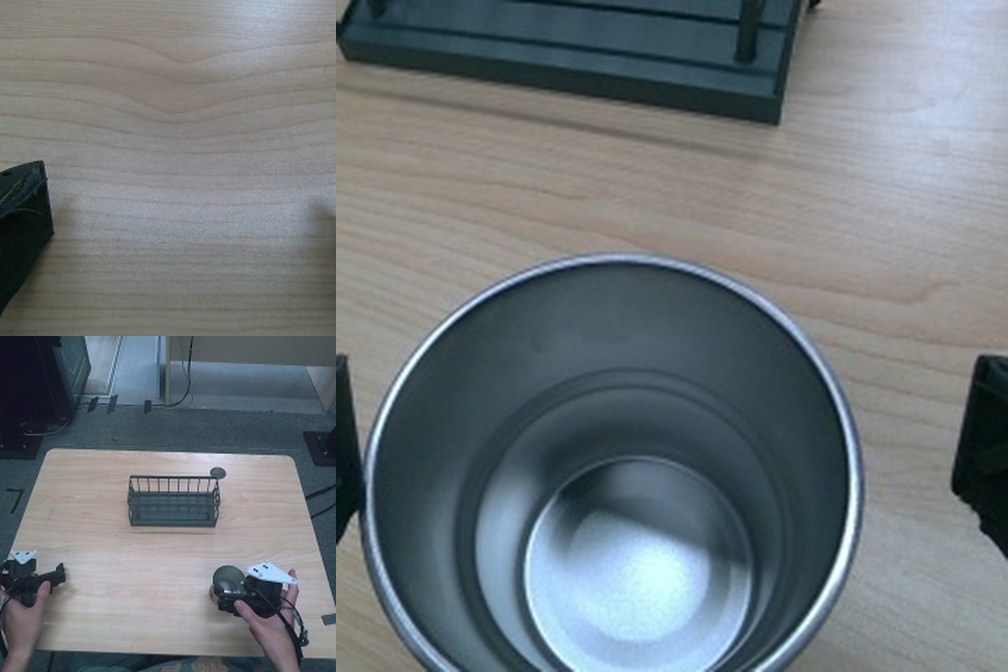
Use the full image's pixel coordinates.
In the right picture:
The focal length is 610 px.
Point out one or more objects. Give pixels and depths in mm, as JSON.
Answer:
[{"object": "shiny cylindrical stainless-steel cup", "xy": [614, 474], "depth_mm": 157}]

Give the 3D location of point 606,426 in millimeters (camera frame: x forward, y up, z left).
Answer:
(148, -22, 16)

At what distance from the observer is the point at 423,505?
109 millimetres

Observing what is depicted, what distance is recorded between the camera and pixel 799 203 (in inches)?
9.34

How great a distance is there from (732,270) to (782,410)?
10.8 centimetres

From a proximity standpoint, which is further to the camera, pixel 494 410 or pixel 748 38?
pixel 748 38

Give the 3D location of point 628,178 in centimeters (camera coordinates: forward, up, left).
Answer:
(24.7, 6.4, 1.8)

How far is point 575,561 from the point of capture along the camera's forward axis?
0.494 feet

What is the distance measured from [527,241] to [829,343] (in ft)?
0.381

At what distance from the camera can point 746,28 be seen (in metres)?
0.245

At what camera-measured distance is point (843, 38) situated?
11.54 inches

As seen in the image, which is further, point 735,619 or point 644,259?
point 735,619

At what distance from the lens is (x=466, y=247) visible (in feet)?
0.756

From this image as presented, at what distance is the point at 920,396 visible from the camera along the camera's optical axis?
0.193m

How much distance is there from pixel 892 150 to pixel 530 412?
0.189 metres

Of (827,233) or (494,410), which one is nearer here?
(494,410)

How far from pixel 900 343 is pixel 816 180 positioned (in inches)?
3.00

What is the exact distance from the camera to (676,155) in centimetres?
25.3
